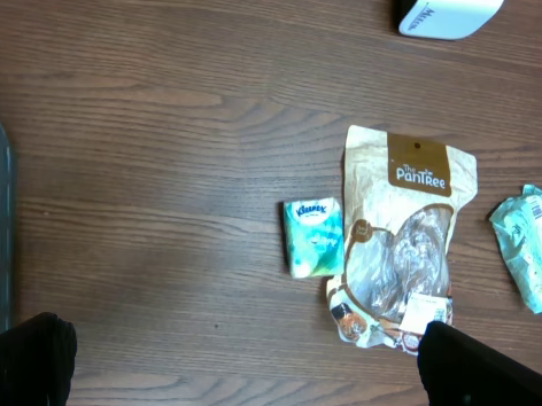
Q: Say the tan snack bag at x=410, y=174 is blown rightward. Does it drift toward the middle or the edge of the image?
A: The edge.
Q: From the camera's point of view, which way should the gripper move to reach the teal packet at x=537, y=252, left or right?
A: Right.
